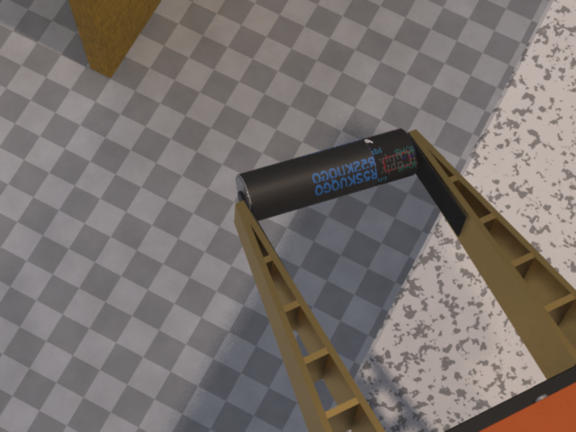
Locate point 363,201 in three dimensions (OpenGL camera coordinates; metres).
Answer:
(0.095, 0.019, -1.500)

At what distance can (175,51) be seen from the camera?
1.57 m

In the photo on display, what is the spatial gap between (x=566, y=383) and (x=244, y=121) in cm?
117.3

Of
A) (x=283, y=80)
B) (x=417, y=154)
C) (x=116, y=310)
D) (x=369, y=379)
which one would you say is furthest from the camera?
(x=283, y=80)

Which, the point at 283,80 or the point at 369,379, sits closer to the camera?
the point at 369,379

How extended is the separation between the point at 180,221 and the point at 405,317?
95.7 centimetres

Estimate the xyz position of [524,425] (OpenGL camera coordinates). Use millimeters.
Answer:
(75, -66, -375)

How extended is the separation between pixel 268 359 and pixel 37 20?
0.56m

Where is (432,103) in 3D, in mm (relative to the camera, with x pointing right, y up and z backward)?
(188, 146, -1548)

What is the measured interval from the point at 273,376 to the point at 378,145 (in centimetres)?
101.2

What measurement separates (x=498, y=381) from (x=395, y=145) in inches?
6.23

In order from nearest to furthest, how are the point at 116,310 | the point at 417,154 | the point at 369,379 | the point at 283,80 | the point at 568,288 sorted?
the point at 568,288
the point at 417,154
the point at 369,379
the point at 116,310
the point at 283,80

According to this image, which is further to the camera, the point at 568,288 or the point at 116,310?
the point at 116,310

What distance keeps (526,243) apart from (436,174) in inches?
1.65

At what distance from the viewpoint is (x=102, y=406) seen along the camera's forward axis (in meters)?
1.41

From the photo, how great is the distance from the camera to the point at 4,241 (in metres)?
1.48

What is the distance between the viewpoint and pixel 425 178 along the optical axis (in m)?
0.44

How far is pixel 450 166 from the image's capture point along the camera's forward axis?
1.417ft

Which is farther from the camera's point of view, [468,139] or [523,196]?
[468,139]

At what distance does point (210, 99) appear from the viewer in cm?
154.9

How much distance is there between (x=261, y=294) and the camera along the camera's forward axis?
41.5cm

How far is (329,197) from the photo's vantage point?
432 millimetres

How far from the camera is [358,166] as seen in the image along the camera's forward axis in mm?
429
